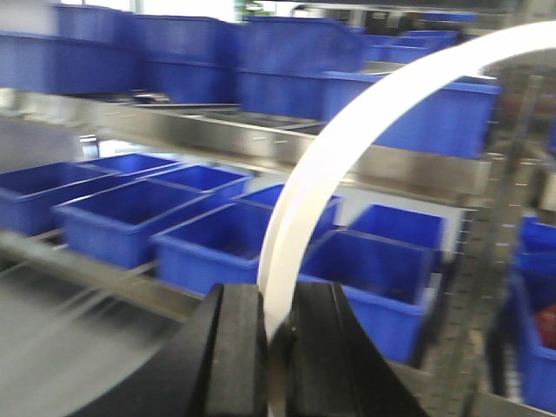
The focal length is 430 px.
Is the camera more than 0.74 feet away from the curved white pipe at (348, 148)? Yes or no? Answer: No.
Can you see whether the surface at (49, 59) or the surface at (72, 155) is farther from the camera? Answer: The surface at (72, 155).
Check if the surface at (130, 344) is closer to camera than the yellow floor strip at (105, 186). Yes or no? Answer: No yellow floor strip in this image.
